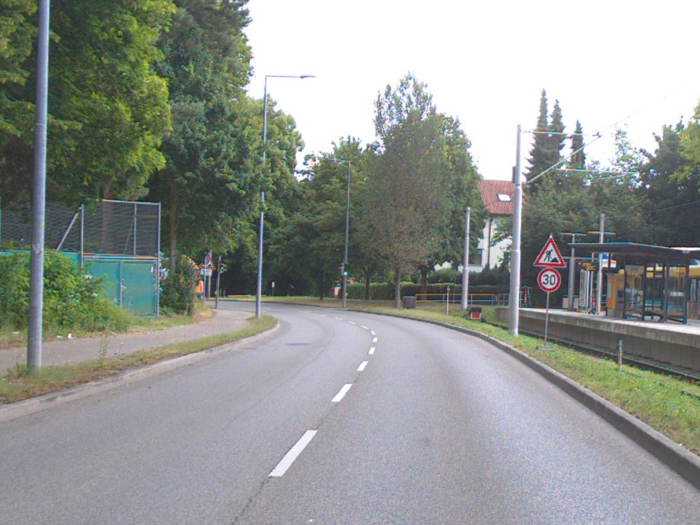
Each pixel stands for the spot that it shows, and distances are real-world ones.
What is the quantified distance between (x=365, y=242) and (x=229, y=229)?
1092 inches

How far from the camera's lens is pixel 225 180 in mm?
43419

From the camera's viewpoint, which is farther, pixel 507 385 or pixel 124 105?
pixel 124 105

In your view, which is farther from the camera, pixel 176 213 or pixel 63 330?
pixel 176 213

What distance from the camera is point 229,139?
42635 millimetres

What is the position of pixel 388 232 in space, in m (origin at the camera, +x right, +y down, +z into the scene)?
(2.49, -1.82, 69.90)

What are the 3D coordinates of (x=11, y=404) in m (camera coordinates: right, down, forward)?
(-3.89, 1.57, 13.25)

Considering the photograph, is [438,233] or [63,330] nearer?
[63,330]

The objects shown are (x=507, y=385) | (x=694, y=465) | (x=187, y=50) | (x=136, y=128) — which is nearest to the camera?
(x=694, y=465)

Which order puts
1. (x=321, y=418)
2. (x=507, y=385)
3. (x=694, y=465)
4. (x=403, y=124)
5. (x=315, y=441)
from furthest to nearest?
(x=403, y=124) > (x=507, y=385) > (x=321, y=418) > (x=315, y=441) > (x=694, y=465)

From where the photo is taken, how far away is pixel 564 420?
1285cm

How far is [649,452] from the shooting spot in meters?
10.2

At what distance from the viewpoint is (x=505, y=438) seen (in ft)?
37.2

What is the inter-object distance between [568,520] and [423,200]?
2506 inches

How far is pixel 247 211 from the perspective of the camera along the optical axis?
143 feet

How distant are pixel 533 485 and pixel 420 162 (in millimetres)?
61100

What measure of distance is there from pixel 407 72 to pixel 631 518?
216 ft

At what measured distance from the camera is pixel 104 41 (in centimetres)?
2234

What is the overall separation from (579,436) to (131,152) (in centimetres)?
1392

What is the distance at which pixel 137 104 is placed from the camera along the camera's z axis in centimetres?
2119

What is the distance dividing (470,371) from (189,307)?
24275 mm

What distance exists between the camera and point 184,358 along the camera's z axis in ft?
71.7

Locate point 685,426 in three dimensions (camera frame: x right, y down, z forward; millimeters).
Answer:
(3408, 1593, 10921)
